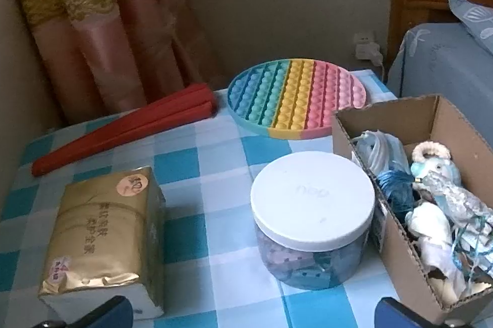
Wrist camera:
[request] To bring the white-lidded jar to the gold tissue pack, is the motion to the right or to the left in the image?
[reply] Left.
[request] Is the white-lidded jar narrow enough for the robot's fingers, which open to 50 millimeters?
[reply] No.
